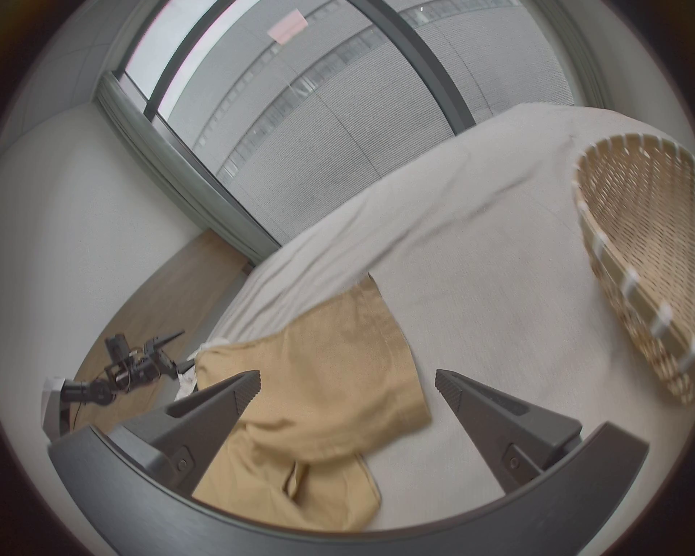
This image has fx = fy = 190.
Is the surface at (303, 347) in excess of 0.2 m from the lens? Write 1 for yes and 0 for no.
1

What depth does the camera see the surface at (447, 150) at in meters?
Maybe 0.581 m.

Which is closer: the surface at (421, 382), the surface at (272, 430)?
The surface at (421, 382) is closer to the camera.

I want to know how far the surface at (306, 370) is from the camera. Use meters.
Approximately 0.255 m.

